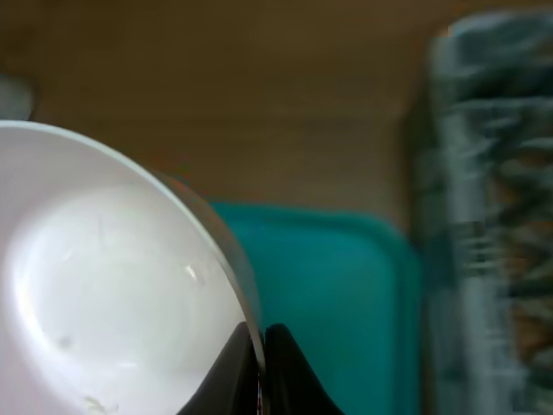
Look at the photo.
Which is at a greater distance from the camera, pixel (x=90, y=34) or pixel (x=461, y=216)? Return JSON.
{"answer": "pixel (x=90, y=34)"}

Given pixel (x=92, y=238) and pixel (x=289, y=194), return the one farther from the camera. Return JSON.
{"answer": "pixel (x=289, y=194)"}

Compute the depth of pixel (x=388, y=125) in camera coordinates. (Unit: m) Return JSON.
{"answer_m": 0.325}

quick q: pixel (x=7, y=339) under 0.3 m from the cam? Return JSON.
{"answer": true}

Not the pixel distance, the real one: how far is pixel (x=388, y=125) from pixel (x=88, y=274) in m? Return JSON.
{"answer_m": 0.266}

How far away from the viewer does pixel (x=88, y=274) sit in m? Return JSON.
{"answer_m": 0.149}

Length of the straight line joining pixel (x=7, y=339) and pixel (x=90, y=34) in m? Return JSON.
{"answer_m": 0.358}

